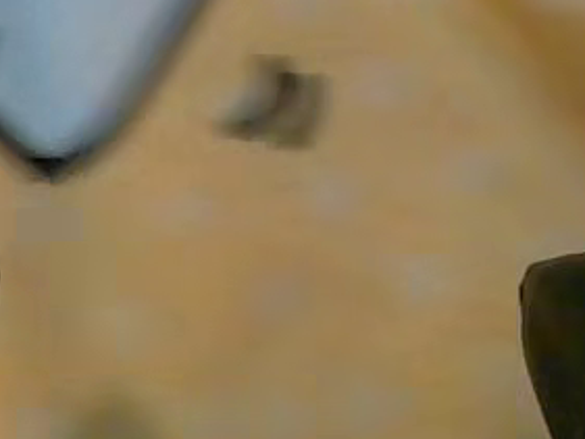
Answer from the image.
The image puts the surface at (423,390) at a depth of 13.8 centimeters.
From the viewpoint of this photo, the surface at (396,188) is 16.0 centimeters away.
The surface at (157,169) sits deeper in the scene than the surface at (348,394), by 2.2 centimeters.
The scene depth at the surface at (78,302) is 13.9 centimeters.
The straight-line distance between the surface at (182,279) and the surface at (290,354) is 2.2 centimeters.
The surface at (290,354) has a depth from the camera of 13.8 centimeters.
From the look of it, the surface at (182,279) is 14.4 centimeters from the camera.
